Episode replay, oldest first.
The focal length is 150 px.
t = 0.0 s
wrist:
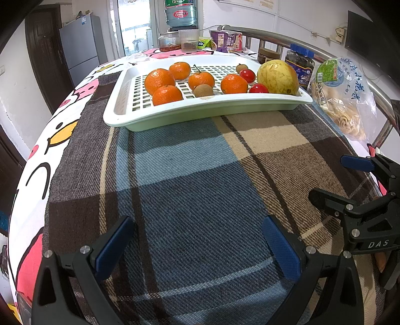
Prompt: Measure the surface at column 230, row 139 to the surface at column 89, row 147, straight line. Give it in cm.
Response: 17.4 cm

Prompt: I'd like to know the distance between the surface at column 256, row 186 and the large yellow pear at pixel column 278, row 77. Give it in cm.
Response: 16.6 cm

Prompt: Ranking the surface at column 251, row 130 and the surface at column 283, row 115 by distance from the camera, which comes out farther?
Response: the surface at column 283, row 115

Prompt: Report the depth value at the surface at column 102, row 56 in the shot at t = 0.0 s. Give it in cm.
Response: 146.7 cm

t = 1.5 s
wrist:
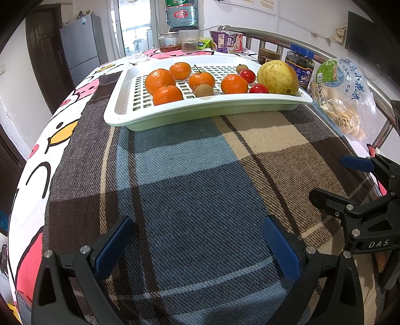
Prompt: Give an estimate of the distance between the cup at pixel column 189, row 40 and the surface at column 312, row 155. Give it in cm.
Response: 61.7 cm

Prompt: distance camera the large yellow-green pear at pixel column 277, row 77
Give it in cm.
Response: 16.8 cm

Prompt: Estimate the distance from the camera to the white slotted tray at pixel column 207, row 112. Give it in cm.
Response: 17.5 cm

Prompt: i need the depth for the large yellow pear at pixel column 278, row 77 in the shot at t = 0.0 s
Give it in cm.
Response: 16.7 cm

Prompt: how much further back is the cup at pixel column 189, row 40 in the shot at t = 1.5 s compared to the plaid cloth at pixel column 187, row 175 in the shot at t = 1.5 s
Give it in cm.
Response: 31.5 cm

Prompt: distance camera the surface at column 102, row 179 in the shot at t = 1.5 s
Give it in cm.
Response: 13.3 cm

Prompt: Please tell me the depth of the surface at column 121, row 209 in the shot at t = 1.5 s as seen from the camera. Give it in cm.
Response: 11.5 cm

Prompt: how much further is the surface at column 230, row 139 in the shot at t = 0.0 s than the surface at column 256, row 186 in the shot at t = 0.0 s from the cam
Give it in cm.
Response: 3.4 cm

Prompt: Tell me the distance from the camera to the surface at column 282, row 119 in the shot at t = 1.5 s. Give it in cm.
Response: 19.2 cm

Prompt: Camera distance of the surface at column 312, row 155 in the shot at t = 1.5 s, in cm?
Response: 15.1 cm

